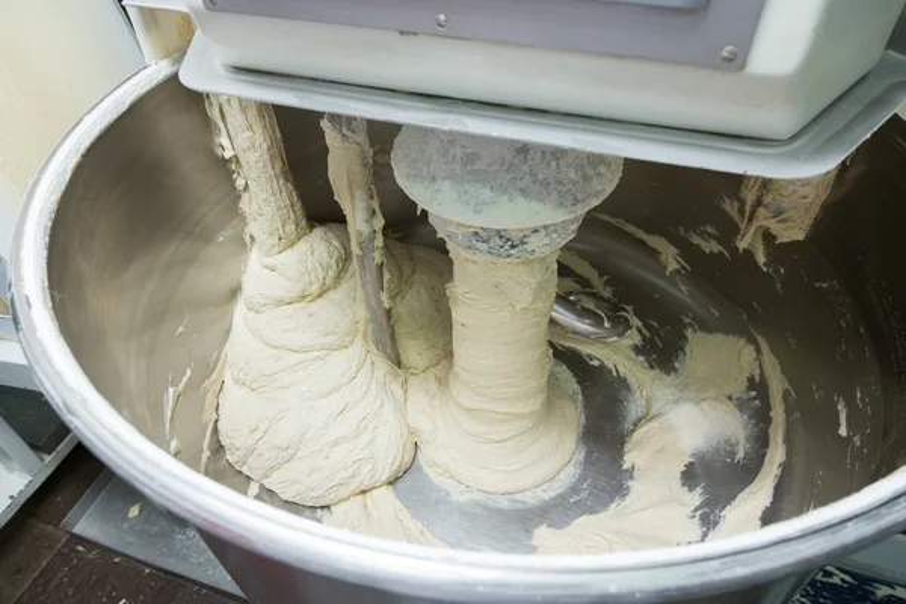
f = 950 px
depth at the dough seen at x=326, y=367:
87.8 centimeters
camera range to the spot at pixel x=283, y=364:
87.0 centimeters
point-to-point distance the spot at pixel x=126, y=194–the dough seen at x=326, y=367:
23.4 centimeters
the spot at pixel x=639, y=317 depth value:
103.4 centimeters
measured distance the spot at pixel x=639, y=317 to the spot at pixel x=274, y=456:
42.2 centimeters
the spot at pixel x=126, y=194 depth:
79.1 centimeters
the spot at pixel x=274, y=456 observed depth:
86.4 centimeters
